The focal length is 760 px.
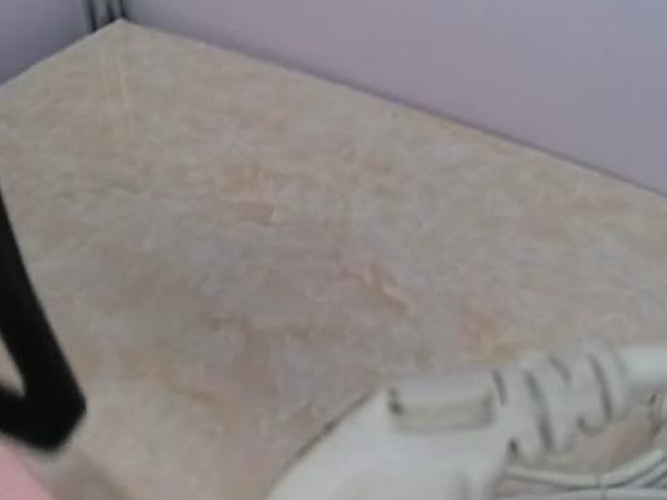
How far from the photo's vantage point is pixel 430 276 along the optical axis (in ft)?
1.661

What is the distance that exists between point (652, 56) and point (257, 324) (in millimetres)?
340

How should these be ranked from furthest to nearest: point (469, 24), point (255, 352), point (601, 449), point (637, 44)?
point (469, 24) > point (637, 44) > point (255, 352) > point (601, 449)

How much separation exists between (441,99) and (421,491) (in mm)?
588

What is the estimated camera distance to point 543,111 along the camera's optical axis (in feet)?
1.974

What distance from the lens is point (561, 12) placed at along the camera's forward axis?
54.4 cm

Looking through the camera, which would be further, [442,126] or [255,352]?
[442,126]

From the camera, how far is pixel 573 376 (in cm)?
9.7

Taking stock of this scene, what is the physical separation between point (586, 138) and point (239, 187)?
27.8 cm

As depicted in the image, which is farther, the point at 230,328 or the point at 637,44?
the point at 637,44

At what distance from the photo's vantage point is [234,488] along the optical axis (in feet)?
1.266

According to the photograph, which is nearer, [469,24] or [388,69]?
[469,24]

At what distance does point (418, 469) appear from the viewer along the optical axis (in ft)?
0.307

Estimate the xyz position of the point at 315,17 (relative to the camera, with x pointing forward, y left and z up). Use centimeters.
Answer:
(67.8, 1.7, 21.1)

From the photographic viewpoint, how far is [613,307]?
48.4 cm

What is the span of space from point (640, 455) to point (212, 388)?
0.247m

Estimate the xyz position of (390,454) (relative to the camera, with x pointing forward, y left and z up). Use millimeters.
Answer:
(95, -7, -26)

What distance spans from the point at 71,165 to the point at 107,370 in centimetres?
22.4

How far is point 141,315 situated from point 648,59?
398 millimetres

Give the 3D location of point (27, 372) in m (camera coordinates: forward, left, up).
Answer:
(0.165, 0.069, -0.027)

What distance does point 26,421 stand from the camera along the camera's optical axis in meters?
0.166

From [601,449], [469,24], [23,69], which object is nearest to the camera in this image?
[601,449]

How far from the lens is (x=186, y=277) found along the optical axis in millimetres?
505
